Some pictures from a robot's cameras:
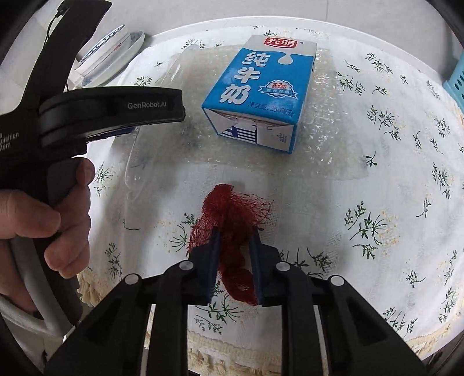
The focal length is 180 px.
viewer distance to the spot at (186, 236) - 136 millimetres.
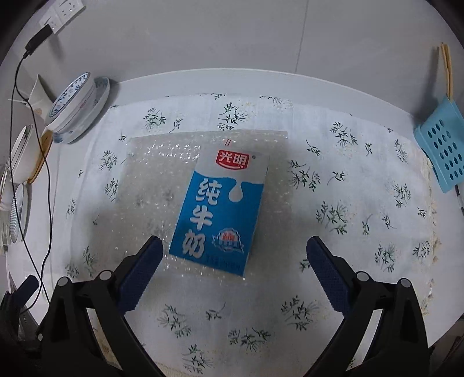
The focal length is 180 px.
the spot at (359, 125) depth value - 211 millimetres.
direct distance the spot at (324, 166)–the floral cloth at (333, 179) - 20 millimetres.
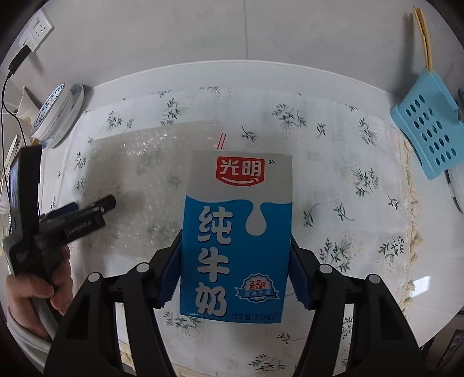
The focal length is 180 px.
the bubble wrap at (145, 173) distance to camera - 208 millimetres.
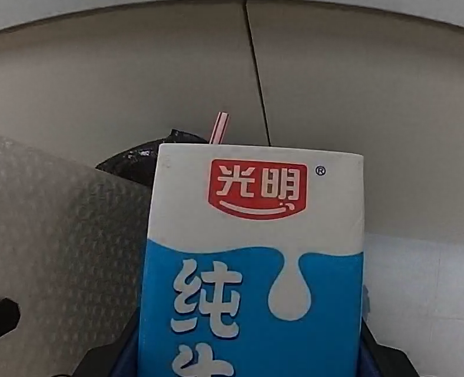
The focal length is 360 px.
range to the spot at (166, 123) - 323 millimetres.
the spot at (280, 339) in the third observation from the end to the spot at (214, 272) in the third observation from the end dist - 110 millimetres.
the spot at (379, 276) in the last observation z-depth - 826 millimetres.
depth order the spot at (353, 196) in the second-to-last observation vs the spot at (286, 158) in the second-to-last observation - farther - The spot at (353, 196) in the second-to-last observation.
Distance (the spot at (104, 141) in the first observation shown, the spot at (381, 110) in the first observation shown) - 341 millimetres.
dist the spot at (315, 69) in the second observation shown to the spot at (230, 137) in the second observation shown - 212 millimetres.
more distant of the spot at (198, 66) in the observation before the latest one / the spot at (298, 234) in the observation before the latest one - The spot at (198, 66) in the observation before the latest one.
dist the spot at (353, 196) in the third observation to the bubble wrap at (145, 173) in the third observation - 258 millimetres.
